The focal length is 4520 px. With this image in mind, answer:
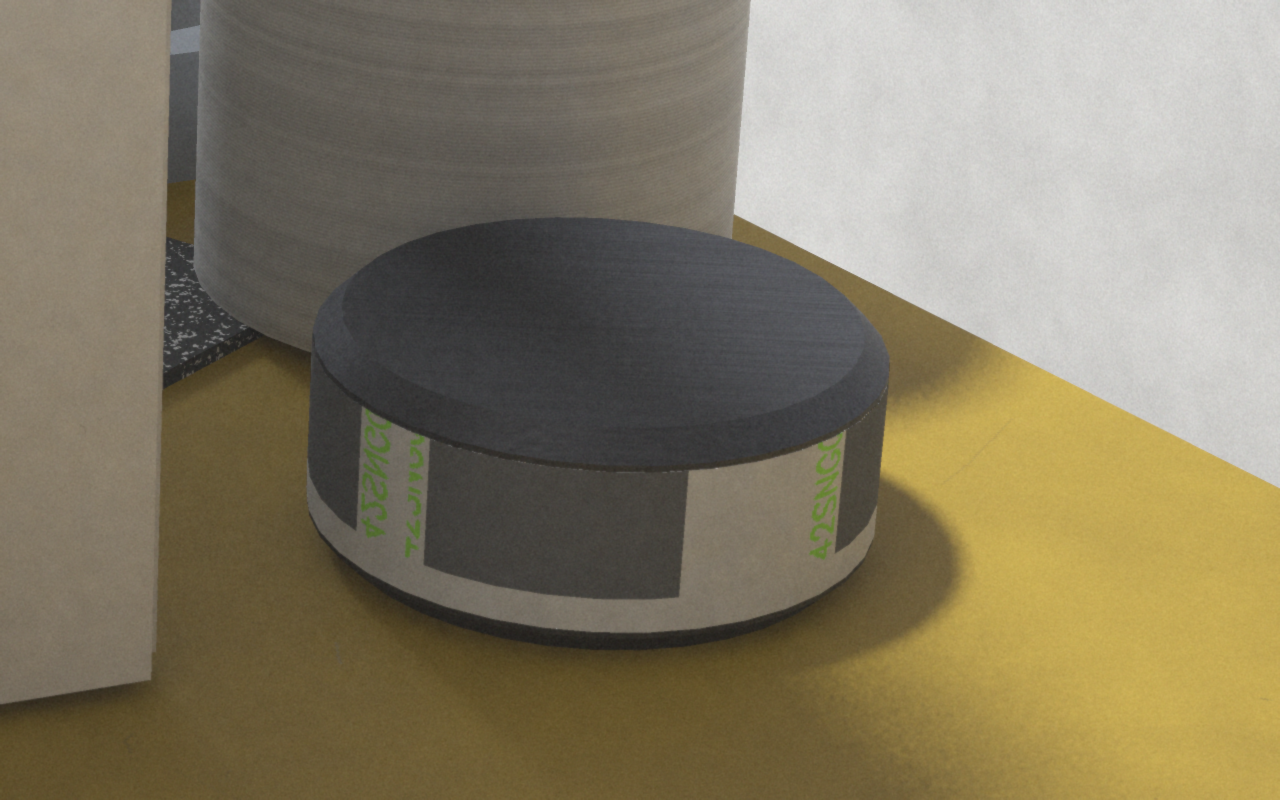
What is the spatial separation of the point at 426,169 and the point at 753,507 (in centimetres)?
9.9

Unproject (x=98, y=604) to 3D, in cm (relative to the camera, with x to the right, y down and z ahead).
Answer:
(-7.3, 2.8, 61.1)

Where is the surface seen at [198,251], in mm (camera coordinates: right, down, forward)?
(-73, -25, 746)

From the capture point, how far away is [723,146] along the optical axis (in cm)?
73.2

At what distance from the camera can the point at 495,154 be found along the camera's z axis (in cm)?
70.3

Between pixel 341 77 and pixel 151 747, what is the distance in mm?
136

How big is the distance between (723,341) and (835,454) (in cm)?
2.7

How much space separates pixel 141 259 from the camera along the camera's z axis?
593 millimetres

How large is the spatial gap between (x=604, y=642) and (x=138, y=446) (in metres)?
0.077

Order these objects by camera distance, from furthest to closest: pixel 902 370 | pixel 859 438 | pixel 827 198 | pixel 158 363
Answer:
pixel 827 198 > pixel 902 370 > pixel 859 438 > pixel 158 363

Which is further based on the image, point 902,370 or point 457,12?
point 902,370

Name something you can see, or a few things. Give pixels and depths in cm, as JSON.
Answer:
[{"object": "can", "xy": [595, 432], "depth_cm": 62.8}]

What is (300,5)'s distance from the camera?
2.304ft

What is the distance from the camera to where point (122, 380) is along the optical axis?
1.966 ft

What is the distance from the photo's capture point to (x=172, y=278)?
2.452ft

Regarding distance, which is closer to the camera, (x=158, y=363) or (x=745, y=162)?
(x=158, y=363)

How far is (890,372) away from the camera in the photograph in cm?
73.9

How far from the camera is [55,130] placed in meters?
0.580
